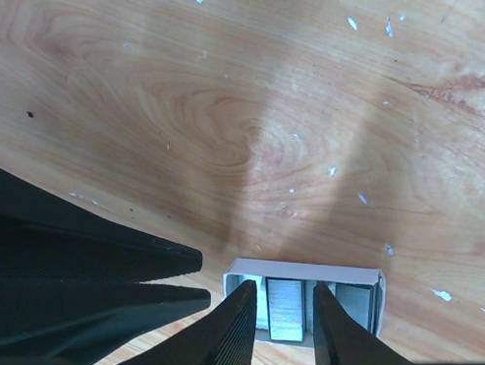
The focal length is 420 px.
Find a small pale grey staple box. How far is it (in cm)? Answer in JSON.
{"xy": [285, 279], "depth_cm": 15.1}
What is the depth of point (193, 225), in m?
0.164
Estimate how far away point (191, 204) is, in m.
0.161
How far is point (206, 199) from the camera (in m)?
0.159
